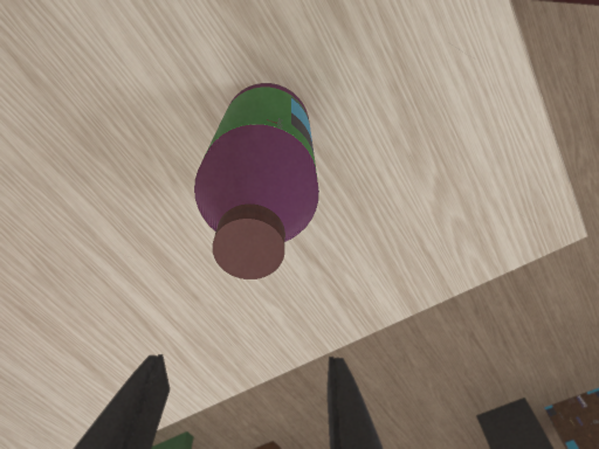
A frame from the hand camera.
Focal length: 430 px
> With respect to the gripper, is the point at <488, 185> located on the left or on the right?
Confirmed: right.
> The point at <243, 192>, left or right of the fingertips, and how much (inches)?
About 0.5 in left, I think.
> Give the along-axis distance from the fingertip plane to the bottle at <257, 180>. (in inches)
3.9 in or so.
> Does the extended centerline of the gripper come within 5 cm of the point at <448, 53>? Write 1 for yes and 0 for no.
0
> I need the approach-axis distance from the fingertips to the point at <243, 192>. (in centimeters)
9.4 cm from the fingertips.
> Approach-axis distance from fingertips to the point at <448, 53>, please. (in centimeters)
Approximately 24.9 cm.
